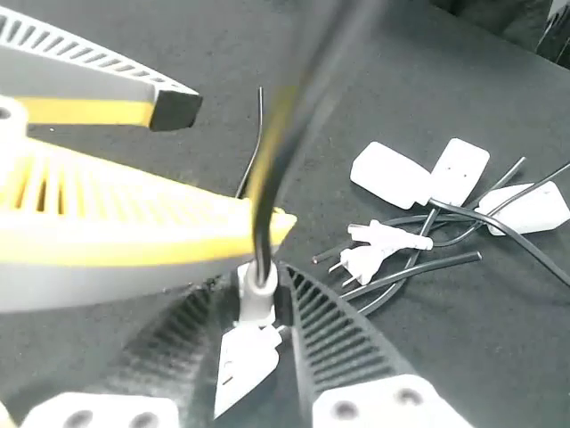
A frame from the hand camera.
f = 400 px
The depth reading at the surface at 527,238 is 27.0 cm.
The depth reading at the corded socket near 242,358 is 20.8 cm.
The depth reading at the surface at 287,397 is 21.4 cm.
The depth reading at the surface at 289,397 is 21.4 cm.
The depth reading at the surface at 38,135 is 29.4 cm.
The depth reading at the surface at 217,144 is 29.8 cm.
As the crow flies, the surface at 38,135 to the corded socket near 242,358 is 22.0 cm.
